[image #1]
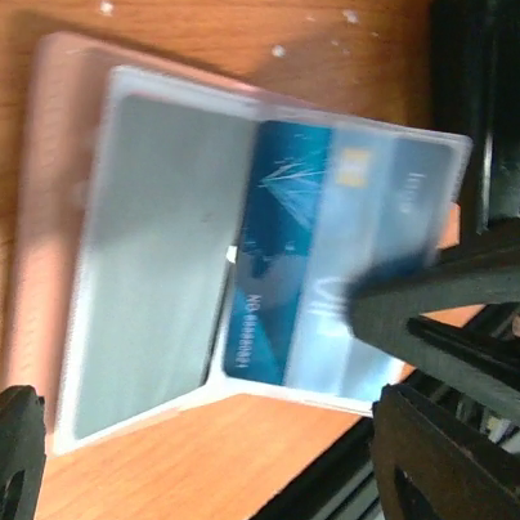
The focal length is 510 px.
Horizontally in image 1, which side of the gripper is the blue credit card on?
right
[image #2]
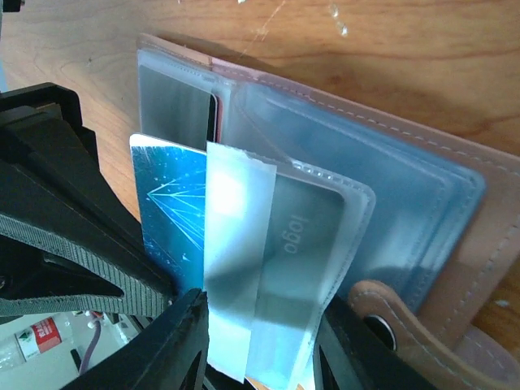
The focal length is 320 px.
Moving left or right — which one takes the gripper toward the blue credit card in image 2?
left
